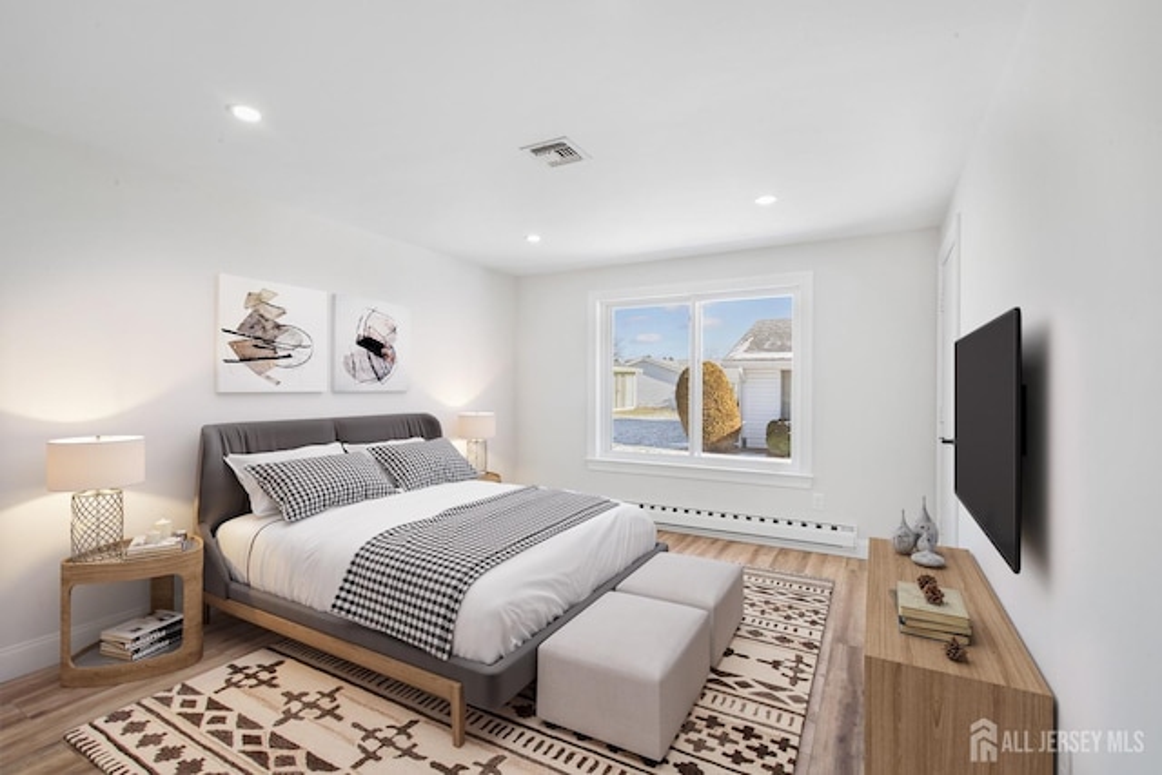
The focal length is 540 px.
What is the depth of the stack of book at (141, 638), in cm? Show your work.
Edge pixels: (100, 652), (184, 622)
Actual size ≈ 41.8 cm
Size in the image = √((184 − 100)² + (652 − 622)²) = 89 px
Distance = focal length × actual size / size in the image = 540 × 41.8 / 89 = 253.6 cm
